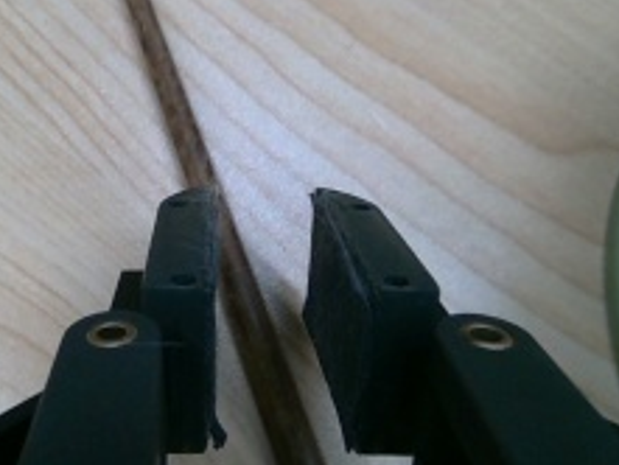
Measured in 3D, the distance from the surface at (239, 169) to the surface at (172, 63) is 32 mm.
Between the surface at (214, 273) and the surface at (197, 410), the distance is 17 mm.
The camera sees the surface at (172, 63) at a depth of 136 mm.
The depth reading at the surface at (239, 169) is 128 mm.
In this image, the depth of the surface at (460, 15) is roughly 154 mm.
